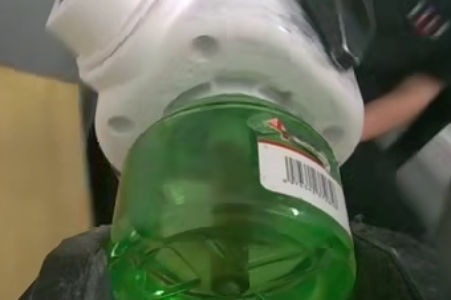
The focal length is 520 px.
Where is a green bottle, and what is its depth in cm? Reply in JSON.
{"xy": [232, 239], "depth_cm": 8.0}
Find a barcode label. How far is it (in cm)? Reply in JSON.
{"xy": [288, 173], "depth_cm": 8.2}
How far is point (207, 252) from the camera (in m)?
0.082
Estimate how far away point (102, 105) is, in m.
0.111
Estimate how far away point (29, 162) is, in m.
0.441
